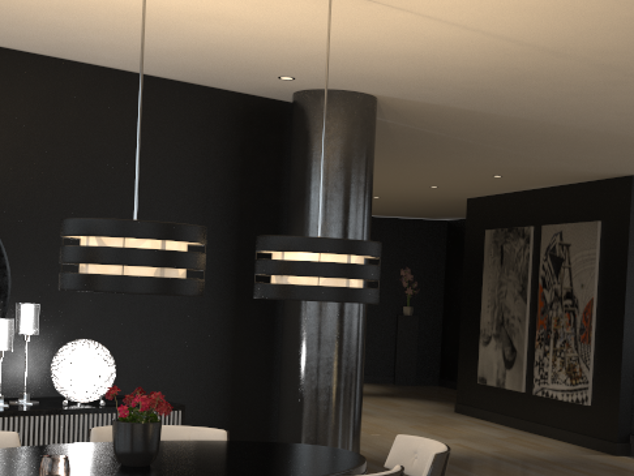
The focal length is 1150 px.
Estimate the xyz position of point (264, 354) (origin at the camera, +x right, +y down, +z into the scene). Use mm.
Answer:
(-357, 786, 7772)

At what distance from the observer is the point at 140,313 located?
23.5ft

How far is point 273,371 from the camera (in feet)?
25.7

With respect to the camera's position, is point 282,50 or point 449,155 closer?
point 282,50

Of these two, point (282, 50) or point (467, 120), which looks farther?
point (467, 120)

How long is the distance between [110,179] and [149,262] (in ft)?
9.97

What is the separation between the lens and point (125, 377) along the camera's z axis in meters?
7.08

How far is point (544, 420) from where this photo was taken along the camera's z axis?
486 inches

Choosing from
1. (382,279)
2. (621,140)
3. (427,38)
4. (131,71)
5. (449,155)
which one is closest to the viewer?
(427,38)

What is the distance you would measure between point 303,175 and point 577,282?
533cm

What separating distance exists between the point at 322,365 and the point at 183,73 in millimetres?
1995

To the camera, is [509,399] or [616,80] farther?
[509,399]

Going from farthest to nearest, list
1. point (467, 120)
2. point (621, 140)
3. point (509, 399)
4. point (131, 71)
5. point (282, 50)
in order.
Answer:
1. point (509, 399)
2. point (621, 140)
3. point (467, 120)
4. point (131, 71)
5. point (282, 50)

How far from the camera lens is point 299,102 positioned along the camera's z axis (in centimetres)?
748

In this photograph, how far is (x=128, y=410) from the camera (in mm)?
4347

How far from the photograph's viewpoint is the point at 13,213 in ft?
21.8

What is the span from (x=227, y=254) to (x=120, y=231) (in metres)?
3.50

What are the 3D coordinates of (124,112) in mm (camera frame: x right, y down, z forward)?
(-1160, -749, 7105)

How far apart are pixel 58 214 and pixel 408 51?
2268mm

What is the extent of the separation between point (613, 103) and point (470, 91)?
938 millimetres

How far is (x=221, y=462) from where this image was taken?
4481mm

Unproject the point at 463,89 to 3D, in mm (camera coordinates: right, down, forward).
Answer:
(900, -905, 7113)

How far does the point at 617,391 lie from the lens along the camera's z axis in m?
11.1
